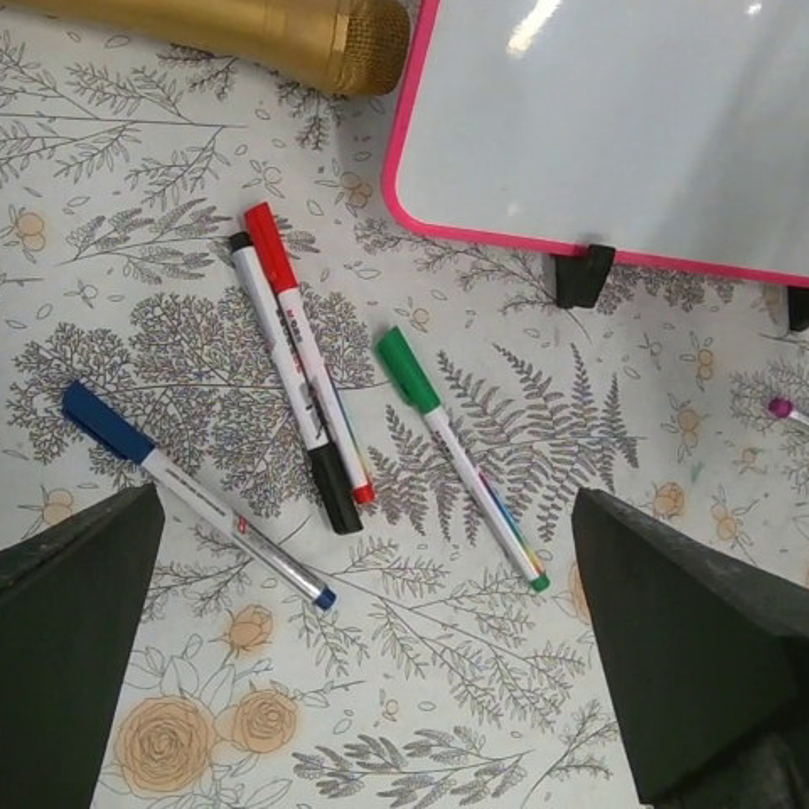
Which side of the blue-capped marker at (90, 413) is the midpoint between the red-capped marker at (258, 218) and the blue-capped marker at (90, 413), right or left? right
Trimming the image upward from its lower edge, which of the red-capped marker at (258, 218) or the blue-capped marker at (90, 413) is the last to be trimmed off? the red-capped marker
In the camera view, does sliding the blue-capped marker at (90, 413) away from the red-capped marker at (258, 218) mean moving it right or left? left
